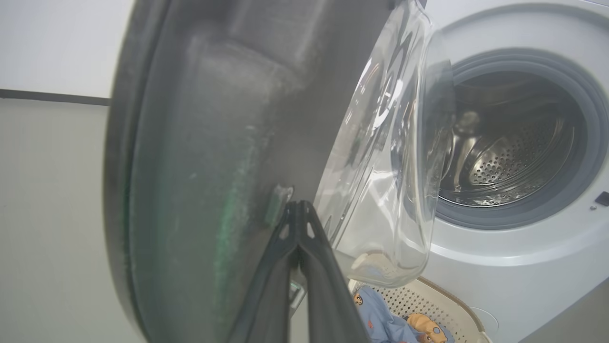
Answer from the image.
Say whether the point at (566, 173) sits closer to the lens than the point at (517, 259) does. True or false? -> true
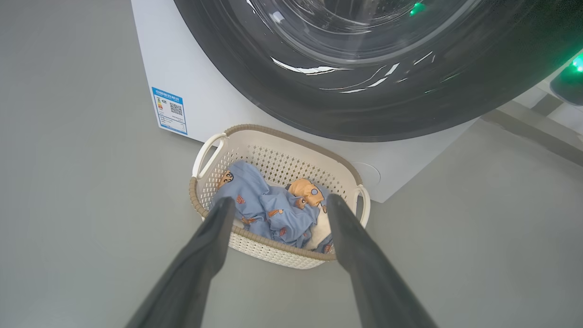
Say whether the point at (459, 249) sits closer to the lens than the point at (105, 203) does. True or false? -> false
